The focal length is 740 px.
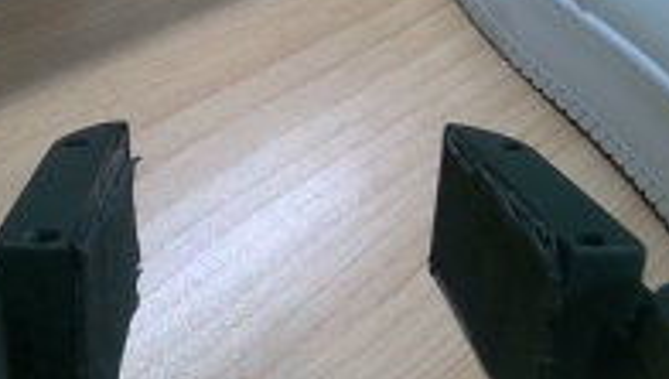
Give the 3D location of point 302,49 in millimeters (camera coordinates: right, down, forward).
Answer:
(-11, -44, 233)

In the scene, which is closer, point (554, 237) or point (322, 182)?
point (554, 237)

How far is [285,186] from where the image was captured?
203mm

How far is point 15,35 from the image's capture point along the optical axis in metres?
0.200

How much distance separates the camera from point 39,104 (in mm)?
191

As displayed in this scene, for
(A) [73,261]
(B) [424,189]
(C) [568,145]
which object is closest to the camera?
(A) [73,261]

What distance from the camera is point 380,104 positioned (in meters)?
0.231

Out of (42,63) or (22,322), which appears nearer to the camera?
(22,322)

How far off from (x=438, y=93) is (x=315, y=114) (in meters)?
0.045

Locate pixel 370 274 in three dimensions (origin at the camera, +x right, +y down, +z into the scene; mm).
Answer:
(9, 22, 197)

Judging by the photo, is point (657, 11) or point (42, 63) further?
point (657, 11)

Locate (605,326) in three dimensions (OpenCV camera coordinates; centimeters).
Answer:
(2.9, 1.5, 8.4)

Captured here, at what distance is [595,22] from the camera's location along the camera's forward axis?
0.786 ft

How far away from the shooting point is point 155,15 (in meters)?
0.221

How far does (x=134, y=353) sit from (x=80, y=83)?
7.9 centimetres

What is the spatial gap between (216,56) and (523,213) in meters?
0.148

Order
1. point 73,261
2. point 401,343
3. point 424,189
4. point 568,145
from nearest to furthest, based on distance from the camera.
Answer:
point 73,261, point 401,343, point 424,189, point 568,145

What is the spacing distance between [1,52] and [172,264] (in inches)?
3.09

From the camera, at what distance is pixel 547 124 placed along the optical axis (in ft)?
0.827

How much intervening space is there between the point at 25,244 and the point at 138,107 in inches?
5.16

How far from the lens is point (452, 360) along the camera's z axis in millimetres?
191

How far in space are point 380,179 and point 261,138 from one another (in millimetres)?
36

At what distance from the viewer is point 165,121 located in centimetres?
20.1
